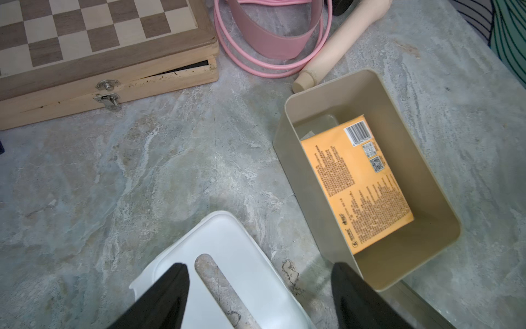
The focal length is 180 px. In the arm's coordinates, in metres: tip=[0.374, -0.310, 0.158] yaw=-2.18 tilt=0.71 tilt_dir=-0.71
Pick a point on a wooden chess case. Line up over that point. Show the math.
Wooden chess case: at (168, 63)
Spot straight below the gripper: (250, 238)
Offset right in the picture ≈ -0.106 m
Offset up in the picture ≈ 0.201 m
Picture right, in the arm's axes = (cos(yaw), sin(yaw)) = (cos(-2.18), sin(-2.18)) = (-0.572, -0.820)
Picture up, in the arm's axes = (-sin(yaw), cos(yaw)) = (0.820, -0.572)
Move = offset right × picture right + offset up × picture up = -0.106 × (-0.572, -0.820) + 0.201 × (0.820, -0.572) = (0.225, -0.028) m
New position = tip + move = (0.374, -0.310) + (0.225, -0.028) = (0.599, -0.338) m
Length of the move = √(0.225² + (-0.028)²) = 0.227 m
Lined up before the move (within 0.02 m)? 0.227 ≥ 0.02, so no
